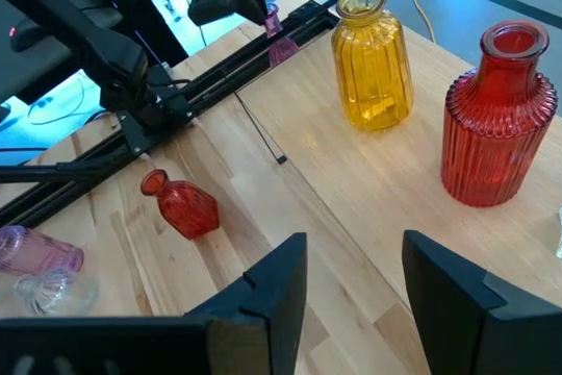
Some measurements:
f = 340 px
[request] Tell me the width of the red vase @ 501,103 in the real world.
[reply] Around 59 millimeters
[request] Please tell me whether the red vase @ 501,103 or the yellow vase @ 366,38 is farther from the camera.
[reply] The yellow vase
